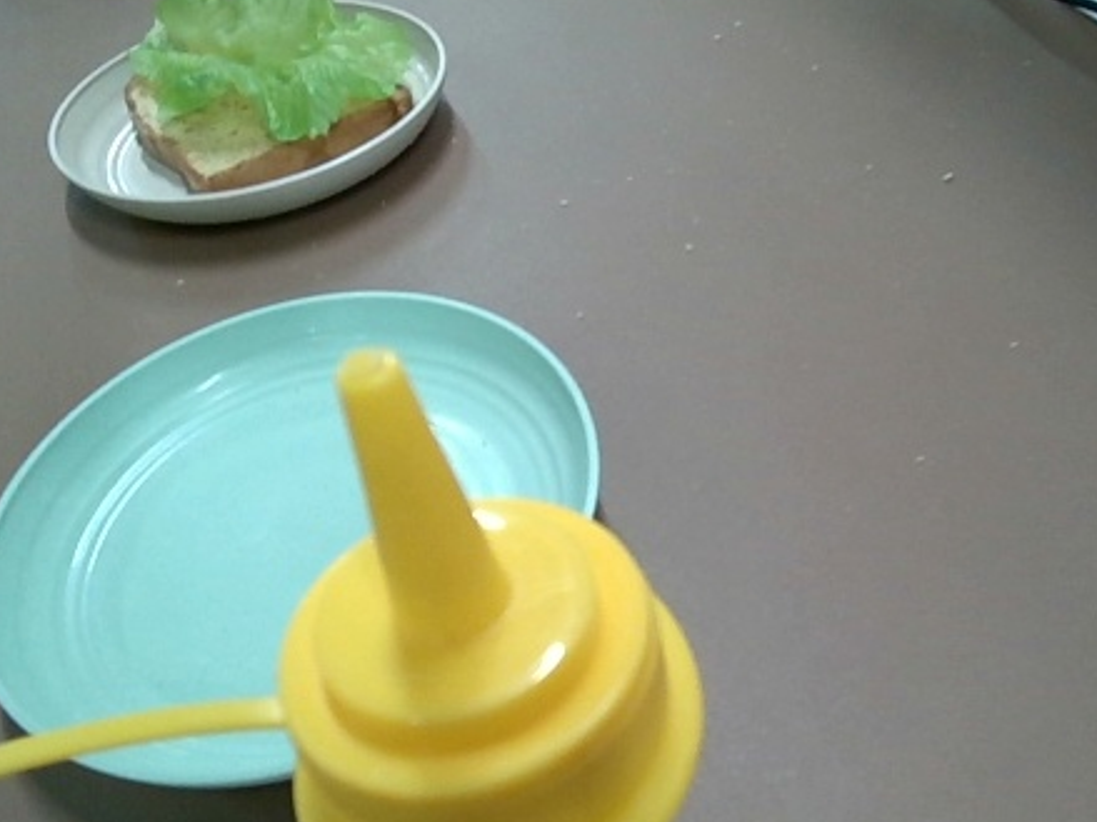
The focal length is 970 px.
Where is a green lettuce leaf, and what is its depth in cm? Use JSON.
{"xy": [268, 38], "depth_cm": 48.7}
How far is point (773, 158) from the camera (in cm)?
45.4
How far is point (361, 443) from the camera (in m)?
0.082
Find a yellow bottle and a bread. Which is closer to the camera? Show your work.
Yellow bottle: at (491, 688), depth ≈ 8.8 cm
Bread: at (218, 146), depth ≈ 45.8 cm
Depths: 8.8 < 45.8
Closer to the camera: yellow bottle
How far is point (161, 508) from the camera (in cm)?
33.2
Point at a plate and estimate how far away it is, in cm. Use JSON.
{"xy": [153, 550], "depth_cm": 32.1}
